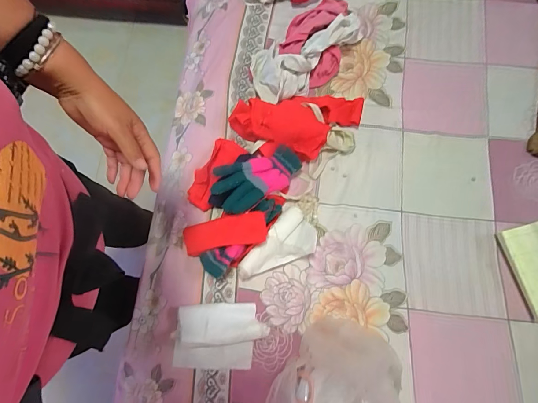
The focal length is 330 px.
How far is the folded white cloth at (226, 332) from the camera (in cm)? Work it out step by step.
Endpoints: (176, 332), (269, 332)
Actual span ≈ 17.3 cm
Span in pixels = 269 − 176 = 93 px
Distance from the camera = focal length × actual span ÷ span in pixels = 330 × 17.3 ÷ 93 = 61.4 cm
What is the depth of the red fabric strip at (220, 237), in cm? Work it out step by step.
Endpoints: (183, 241), (266, 225)
Actual span ≈ 16.5 cm
Span in pixels = √((266 − 183)² + (241 − 225)²) = 85 px
Distance from the camera = focal length × actual span ÷ span in pixels = 330 × 16.5 ÷ 85 = 64.1 cm
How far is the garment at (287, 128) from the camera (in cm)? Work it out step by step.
Endpoints: (228, 124), (361, 119)
Actual span ≈ 28.5 cm
Span in pixels = √((361 − 228)² + (124 − 119)²) = 133 px
Distance from the camera = focal length × actual span ÷ span in pixels = 330 × 28.5 ÷ 133 = 70.7 cm
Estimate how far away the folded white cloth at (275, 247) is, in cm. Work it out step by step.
Endpoints: (300, 210), (242, 280)
Actual span ≈ 18.2 cm
Span in pixels = √((300 − 242)² + (280 − 210)²) = 91 px
Distance from the camera = focal length × actual span ÷ span in pixels = 330 × 18.2 ÷ 91 = 66.0 cm
